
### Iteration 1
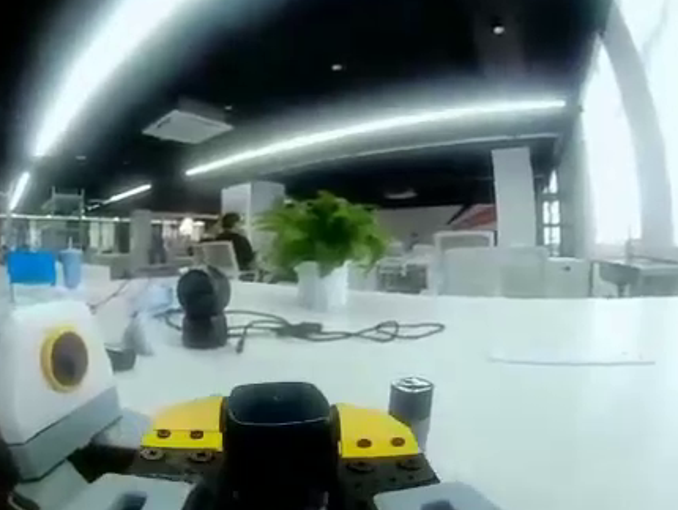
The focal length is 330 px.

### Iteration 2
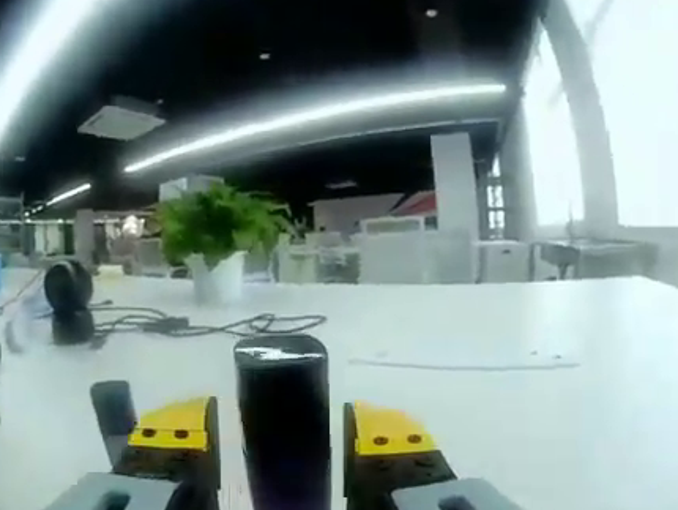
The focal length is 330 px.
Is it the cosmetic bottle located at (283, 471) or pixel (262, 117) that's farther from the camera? pixel (262, 117)
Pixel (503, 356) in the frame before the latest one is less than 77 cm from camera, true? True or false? true
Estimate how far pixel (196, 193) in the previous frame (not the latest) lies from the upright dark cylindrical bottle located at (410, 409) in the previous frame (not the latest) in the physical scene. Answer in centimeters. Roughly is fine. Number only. 539
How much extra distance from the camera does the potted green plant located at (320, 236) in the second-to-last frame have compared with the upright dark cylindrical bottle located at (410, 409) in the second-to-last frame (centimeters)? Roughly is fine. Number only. 63
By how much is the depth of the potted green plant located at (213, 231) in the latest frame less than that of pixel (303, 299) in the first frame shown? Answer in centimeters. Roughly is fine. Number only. 17
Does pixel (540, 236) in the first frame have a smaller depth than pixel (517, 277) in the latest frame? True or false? false
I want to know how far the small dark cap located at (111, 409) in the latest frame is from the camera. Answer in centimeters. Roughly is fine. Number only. 13
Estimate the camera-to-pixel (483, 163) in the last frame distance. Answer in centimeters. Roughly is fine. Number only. 499
